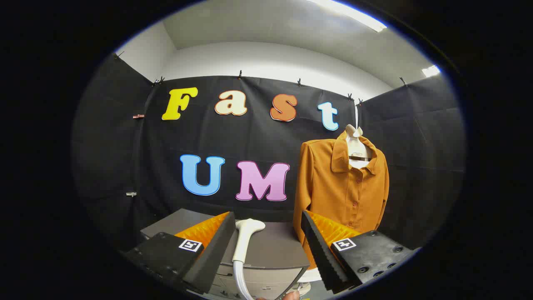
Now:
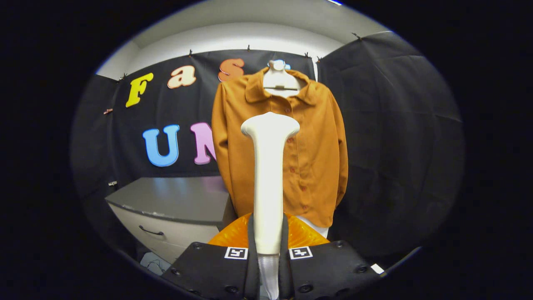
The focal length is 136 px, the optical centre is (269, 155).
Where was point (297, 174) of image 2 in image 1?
[352, 226]
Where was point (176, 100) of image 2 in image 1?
[223, 129]
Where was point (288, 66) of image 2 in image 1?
[334, 110]
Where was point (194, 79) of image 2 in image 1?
[245, 110]
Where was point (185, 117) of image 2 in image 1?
[232, 151]
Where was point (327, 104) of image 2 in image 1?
[382, 172]
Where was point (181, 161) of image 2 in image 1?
[221, 194]
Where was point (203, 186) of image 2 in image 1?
[268, 236]
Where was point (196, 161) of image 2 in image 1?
[238, 196]
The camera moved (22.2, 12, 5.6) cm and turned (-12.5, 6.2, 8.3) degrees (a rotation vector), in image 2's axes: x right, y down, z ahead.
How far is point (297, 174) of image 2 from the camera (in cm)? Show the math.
Same point in image 1: (352, 226)
Lens distortion: too large to triangulate
Estimated depth ≈ 41.5 cm
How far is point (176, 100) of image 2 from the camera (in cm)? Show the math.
Same point in image 1: (223, 129)
Lens distortion: too large to triangulate
Estimated depth ≈ 71.3 cm
